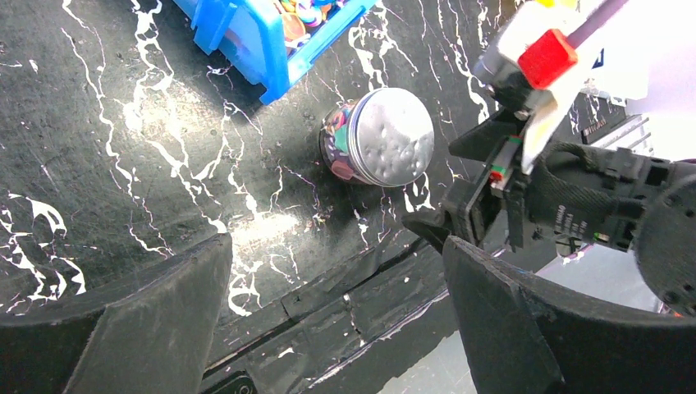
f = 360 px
whats the distance to the blue bin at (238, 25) from the gripper fingers
[cm]
16.1
